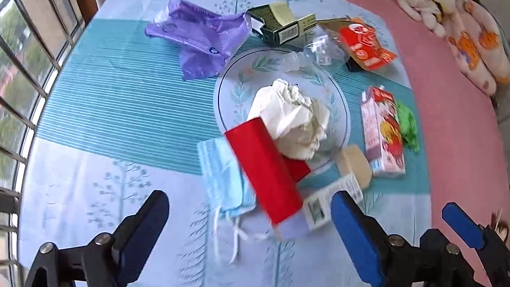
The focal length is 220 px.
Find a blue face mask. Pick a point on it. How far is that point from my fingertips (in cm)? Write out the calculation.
Where the fingertips would meet: at (246, 191), depth ≈ 13.1 cm
Blue face mask: at (226, 174), depth ≈ 23.6 cm
Ahead = object depth - fingertip depth = 23.6 - 13.1 = 10.5 cm
Right of the fingertips ≈ -2.2 cm
Down from the fingertips ≈ 0.9 cm
Distance = sqrt(ahead^2 + right^2 + down^2) = sqrt(10.5^2 + (-2.2)^2 + 0.9^2) = 10.8 cm
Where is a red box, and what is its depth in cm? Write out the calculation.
Position in the image: (266, 171)
Edges: (250, 119), (297, 211)
Size in pixels = sqrt((297 - 250)^2 + (211 - 119)^2) = 103 px
Actual size ≈ 8.8 cm
Distance = focal length * actual size / size in pixels = 220 * 8.8 / 103 = 18.8 cm
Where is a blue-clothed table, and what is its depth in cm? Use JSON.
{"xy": [121, 113], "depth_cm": 25.0}
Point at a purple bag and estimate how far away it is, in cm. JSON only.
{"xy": [201, 36], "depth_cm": 25.3}
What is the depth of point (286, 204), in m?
0.177
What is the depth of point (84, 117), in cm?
23.7
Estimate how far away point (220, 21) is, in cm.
27.3
